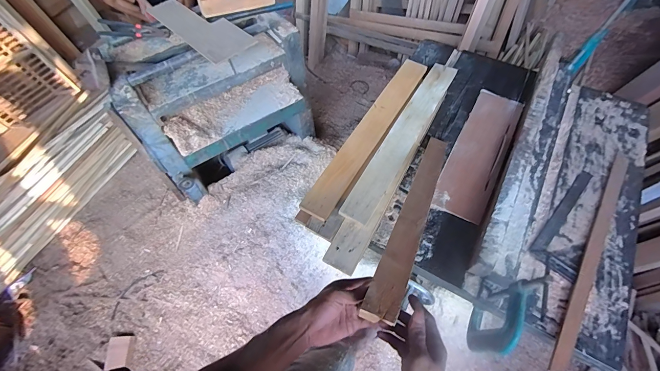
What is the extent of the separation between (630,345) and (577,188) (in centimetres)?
94.7

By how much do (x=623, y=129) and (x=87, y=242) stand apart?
7.730ft

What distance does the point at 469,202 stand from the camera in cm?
78.2

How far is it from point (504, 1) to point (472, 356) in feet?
5.971

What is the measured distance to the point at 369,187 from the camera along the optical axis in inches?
29.55

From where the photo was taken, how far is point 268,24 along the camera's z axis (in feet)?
3.633

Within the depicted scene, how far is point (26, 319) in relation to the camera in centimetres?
153.3

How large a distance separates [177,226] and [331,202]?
1.108m

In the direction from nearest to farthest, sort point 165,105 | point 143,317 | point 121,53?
point 165,105 < point 121,53 < point 143,317

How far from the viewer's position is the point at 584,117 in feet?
3.032

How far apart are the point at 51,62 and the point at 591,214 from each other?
3.000 m

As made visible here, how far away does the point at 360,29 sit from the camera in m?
2.102

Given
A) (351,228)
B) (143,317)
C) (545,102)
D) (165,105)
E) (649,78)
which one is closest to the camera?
(351,228)

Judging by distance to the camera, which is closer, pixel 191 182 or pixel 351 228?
pixel 351 228

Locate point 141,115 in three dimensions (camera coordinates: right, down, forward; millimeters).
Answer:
(-632, -234, 1026)

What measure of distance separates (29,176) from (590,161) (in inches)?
111.44

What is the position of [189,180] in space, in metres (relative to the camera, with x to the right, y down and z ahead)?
(-0.606, -0.021, 1.322)

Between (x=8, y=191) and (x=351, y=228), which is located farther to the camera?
(x=8, y=191)

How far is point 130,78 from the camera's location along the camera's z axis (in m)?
0.977

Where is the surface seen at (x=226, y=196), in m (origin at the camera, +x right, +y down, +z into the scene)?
(-0.499, 0.053, 1.481)

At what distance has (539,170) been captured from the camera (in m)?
0.772

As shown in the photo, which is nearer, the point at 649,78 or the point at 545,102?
the point at 545,102

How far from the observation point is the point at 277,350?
1.377 ft
